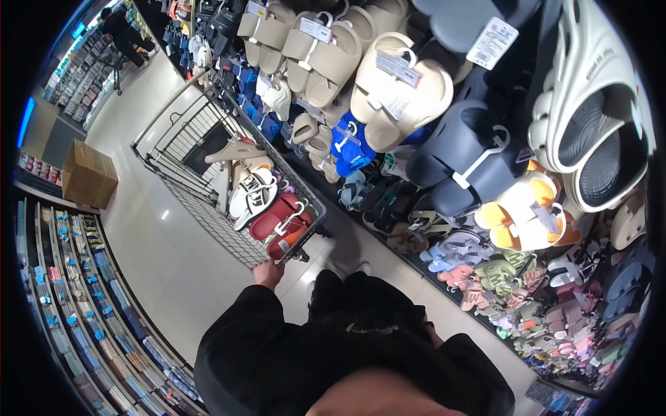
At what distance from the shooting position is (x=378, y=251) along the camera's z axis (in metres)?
1.462

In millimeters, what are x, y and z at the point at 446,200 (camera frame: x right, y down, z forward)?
(280, -5, 500)

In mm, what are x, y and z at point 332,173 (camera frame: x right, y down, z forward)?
(-33, -154, 1117)

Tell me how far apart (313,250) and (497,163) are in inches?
50.06

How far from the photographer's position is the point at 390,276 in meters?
1.458

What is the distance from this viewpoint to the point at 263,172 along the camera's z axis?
88.9 centimetres

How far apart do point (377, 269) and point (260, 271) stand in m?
0.991

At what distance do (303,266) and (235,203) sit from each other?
0.724 metres

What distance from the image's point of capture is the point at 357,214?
4.659 feet

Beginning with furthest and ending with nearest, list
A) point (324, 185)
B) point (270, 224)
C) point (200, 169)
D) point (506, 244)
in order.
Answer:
point (324, 185) → point (200, 169) → point (270, 224) → point (506, 244)

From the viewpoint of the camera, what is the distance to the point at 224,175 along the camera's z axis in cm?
82.0

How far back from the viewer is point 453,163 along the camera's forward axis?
394 millimetres

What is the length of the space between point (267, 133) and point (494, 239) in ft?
3.946

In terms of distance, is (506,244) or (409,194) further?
(409,194)

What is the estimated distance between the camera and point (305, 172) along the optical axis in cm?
144.9

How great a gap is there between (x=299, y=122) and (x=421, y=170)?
587 mm

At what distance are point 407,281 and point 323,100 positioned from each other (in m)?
1.416

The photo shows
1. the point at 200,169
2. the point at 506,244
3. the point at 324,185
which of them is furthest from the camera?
the point at 324,185

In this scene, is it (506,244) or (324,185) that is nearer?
(506,244)

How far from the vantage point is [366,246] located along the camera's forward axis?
4.848 feet

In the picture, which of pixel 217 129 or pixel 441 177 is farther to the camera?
pixel 217 129

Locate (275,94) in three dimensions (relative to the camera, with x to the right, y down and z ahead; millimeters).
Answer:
(-255, -440, 762)

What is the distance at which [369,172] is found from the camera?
105.9 centimetres
